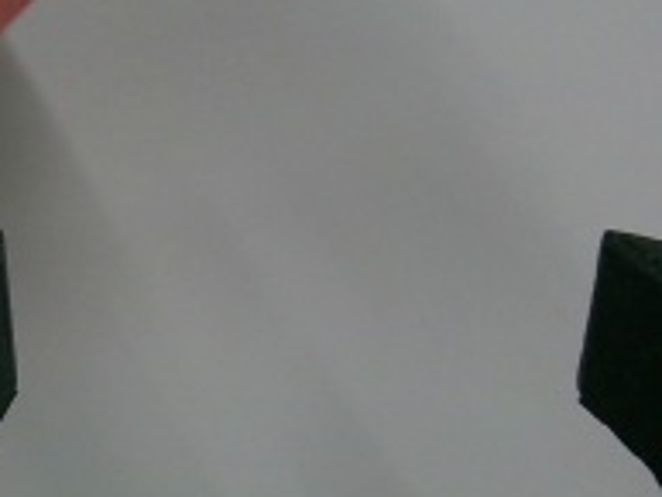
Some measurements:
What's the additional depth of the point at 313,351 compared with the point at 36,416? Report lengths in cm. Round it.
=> 3 cm.
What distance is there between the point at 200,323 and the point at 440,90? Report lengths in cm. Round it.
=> 14 cm.
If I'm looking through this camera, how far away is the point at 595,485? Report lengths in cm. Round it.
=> 23 cm.
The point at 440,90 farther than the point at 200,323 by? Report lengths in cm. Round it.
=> 8 cm.
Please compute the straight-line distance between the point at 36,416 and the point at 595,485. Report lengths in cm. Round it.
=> 16 cm.
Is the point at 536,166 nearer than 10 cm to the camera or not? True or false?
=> False.
